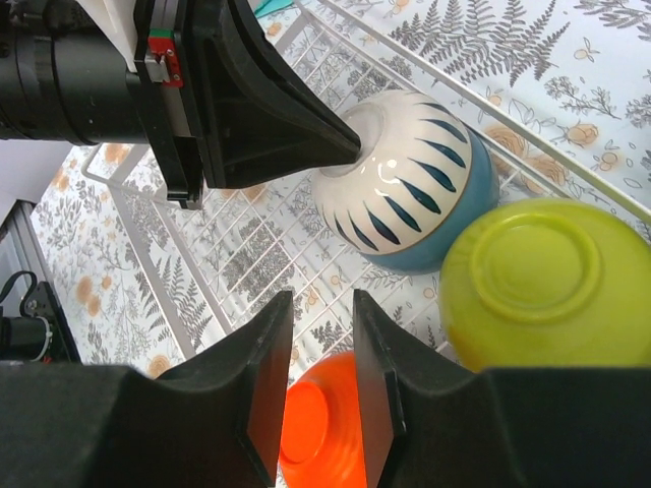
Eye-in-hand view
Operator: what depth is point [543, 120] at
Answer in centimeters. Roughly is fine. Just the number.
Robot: 30
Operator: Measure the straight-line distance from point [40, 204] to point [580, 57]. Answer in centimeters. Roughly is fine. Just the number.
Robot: 82
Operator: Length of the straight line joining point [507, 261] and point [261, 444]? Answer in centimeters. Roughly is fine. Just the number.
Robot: 15
